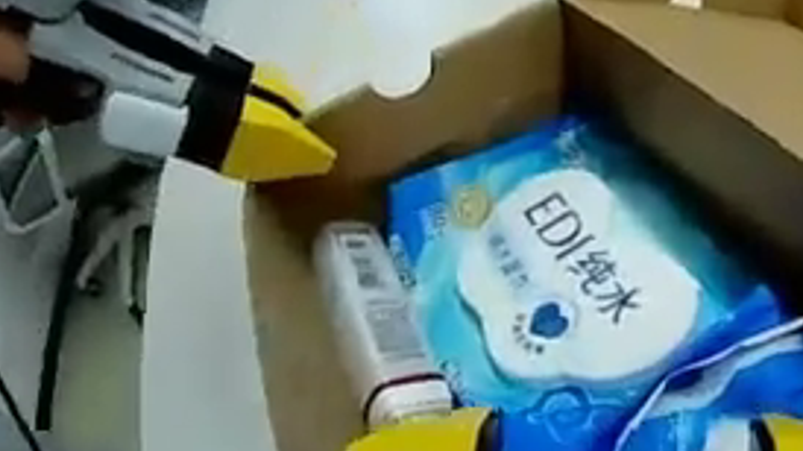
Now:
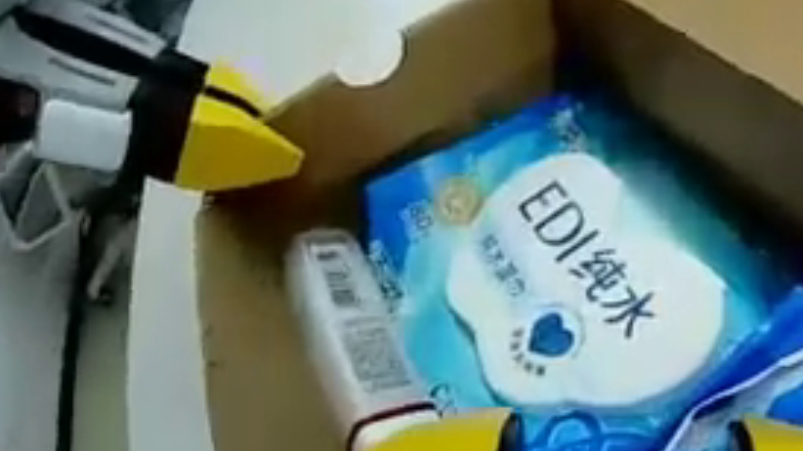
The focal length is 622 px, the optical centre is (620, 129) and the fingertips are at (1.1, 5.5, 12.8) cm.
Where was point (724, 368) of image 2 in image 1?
[692, 347]
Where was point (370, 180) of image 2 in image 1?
[393, 181]
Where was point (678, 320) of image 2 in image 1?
[658, 311]
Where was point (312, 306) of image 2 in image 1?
[339, 286]
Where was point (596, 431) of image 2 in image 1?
[584, 402]
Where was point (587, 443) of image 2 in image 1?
[576, 411]
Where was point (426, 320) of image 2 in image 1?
[437, 305]
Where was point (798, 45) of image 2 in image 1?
[780, 87]
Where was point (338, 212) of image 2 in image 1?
[363, 207]
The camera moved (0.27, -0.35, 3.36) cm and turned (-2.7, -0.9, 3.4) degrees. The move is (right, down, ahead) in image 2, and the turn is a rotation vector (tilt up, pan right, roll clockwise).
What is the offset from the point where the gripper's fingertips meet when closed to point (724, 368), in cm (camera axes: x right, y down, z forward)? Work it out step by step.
Match in image 1: (692, 347)
Lens distortion: large, but it has little effect on this depth
Corrected for the turn = (692, 347) rotated by (2.7, 0.9, -3.4) degrees = (713, 310)
Shift in y = 310 - 368 = -58 px
Pixels from centre = 310 - 129 = 181 px
Depth = (focal length · move down - pixels from centre · move ahead) / shift = (622 · (-0.35) - 181 · 3.36) / (-58) = (-217.7 - 608.16) / (-58) = -825.86 / (-58) = 14.2 cm
Right of the camera ≈ 2.5 cm
Down from the camera ≈ 5.8 cm
From the fingertips = (right, down, depth) - fingertips = (2.5, 5.8, 14.2) - (1.1, 5.5, 12.8) = (1.4, 0.3, 1.4) cm
Between the fingers? maybe
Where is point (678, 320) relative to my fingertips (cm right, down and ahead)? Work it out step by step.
Match in image 1: (658, 311)
Lens distortion: small
Corrected for the turn = (658, 311) rotated by (2.7, 0.9, -3.4) degrees = (677, 277)
Shift in y = 277 - 320 = -43 px
Pixels from centre = 277 - 129 = 148 px
Depth = (focal length · move down - pixels from centre · move ahead) / shift = (622 · (-0.35) - 148 · 3.36) / (-43) = (-217.7 - 497.28) / (-43) = -714.98 / (-43) = 16.6 cm
Right of the camera ≈ 1.6 cm
Down from the camera ≈ 5.3 cm
From the fingertips = (right, down, depth) - fingertips = (1.6, 5.3, 16.6) - (1.1, 5.5, 12.8) = (0.5, -0.2, 3.8) cm
Between the fingers? no
